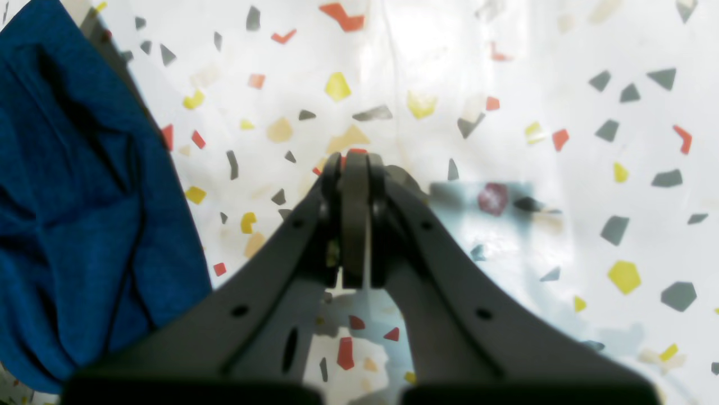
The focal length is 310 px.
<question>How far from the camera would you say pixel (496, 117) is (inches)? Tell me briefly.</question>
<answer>Pixel (496, 117) appears at a camera distance of 4.9 in.</answer>
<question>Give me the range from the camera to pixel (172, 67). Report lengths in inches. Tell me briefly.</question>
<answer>Seen from the camera, pixel (172, 67) lies at a depth of 5.9 in.</answer>
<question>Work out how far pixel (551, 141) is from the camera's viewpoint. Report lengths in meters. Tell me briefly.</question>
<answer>The z-distance from the camera to pixel (551, 141) is 0.121 m.</answer>
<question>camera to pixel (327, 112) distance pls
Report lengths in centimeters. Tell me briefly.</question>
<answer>Seen from the camera, pixel (327, 112) lies at a depth of 13.9 cm.</answer>
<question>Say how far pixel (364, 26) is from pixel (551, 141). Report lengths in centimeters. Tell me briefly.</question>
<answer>As the crow flies, pixel (364, 26) to pixel (551, 141) is 8.9 cm.</answer>
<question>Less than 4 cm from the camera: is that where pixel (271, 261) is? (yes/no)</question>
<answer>no</answer>
